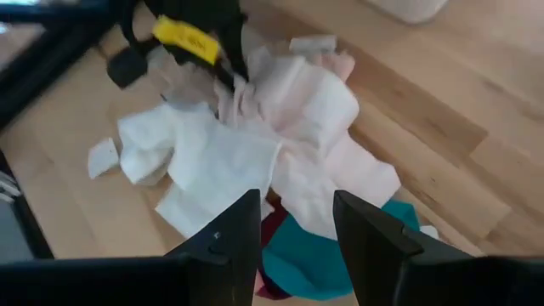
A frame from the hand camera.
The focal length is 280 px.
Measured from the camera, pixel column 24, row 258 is 317 millimeters away.
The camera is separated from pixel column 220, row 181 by 253 millimeters.
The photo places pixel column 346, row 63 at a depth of 282 millimeters.
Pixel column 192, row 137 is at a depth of 266 millimeters.
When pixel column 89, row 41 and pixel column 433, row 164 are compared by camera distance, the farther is pixel column 89, row 41.
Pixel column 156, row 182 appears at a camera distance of 304 millimeters.
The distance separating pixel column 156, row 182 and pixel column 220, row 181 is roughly 97 millimeters.
